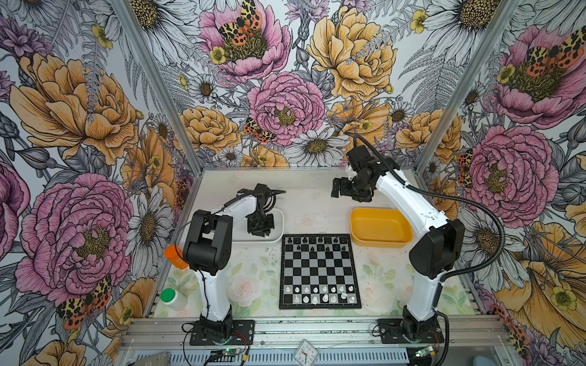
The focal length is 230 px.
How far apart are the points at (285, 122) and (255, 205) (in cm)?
51.1
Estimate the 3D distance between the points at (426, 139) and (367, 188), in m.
0.668
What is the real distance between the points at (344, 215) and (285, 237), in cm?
29.2
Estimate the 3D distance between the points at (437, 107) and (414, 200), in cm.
71.0
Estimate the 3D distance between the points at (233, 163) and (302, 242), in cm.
61.5
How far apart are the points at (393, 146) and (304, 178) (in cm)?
48.8
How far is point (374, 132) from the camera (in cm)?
112.0
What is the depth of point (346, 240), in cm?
95.6
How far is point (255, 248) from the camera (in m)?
0.946
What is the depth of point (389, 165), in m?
0.616
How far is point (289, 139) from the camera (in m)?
1.152
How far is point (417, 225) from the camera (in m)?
0.527
